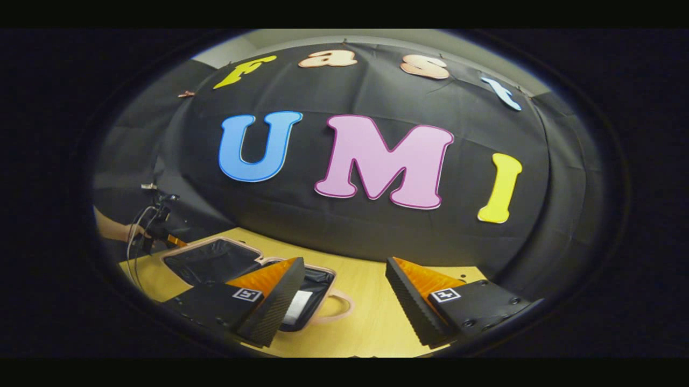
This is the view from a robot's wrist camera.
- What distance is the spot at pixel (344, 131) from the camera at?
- It's about 39.7 cm away.
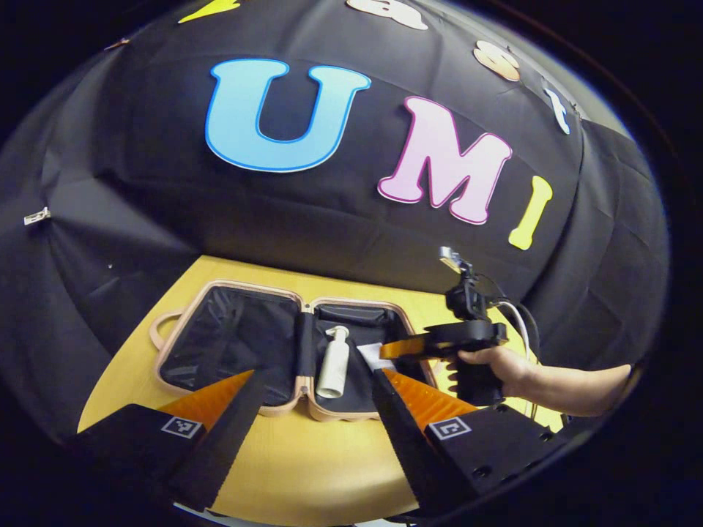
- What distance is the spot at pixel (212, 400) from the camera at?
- It's about 8.5 cm away.
